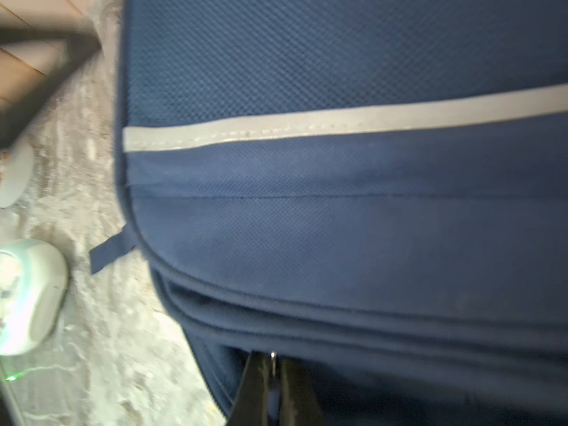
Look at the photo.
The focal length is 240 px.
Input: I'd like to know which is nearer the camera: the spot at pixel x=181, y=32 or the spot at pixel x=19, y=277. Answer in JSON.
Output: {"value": "spot at pixel x=181, y=32"}
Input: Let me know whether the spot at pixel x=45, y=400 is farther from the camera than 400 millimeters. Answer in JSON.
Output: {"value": false}
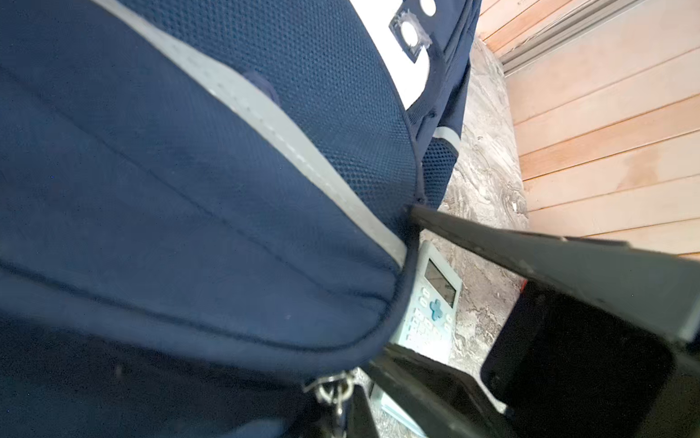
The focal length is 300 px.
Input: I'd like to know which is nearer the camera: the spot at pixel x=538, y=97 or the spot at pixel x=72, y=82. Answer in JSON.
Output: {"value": "spot at pixel x=72, y=82"}
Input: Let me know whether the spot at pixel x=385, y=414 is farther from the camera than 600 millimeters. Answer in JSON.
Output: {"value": false}
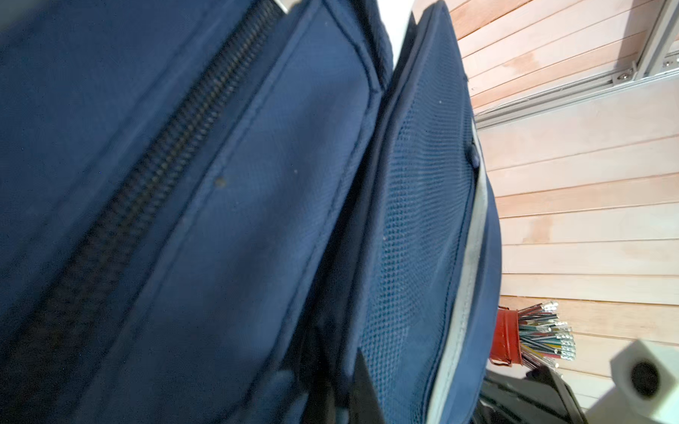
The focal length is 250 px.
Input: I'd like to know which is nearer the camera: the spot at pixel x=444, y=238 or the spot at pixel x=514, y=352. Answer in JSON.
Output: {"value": "spot at pixel x=444, y=238"}
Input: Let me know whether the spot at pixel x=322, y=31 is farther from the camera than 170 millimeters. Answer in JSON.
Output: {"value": false}
